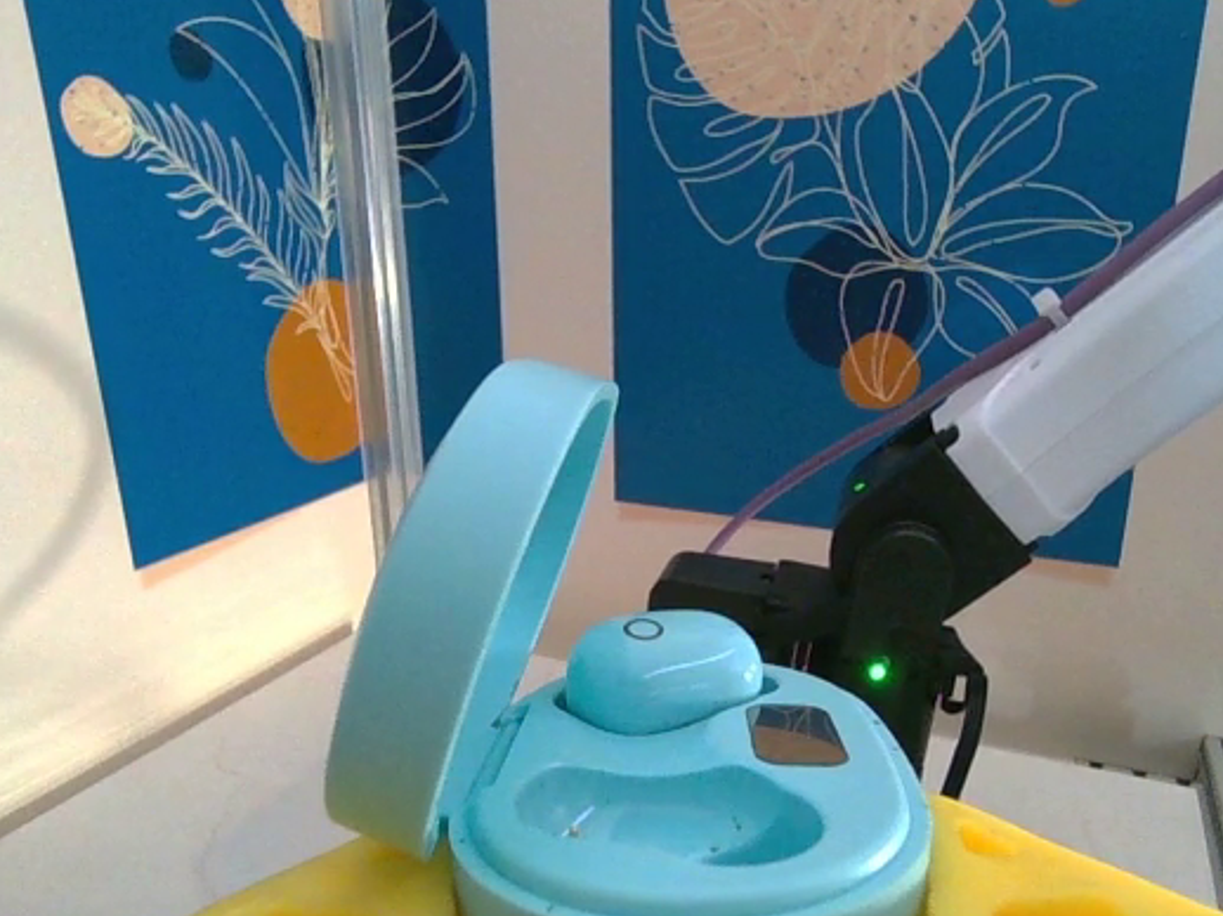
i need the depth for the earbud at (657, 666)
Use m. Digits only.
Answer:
0.091
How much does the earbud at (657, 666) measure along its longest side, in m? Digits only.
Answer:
0.020
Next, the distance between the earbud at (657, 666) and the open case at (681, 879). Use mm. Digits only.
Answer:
26
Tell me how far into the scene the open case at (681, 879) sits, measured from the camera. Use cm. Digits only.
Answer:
6.8
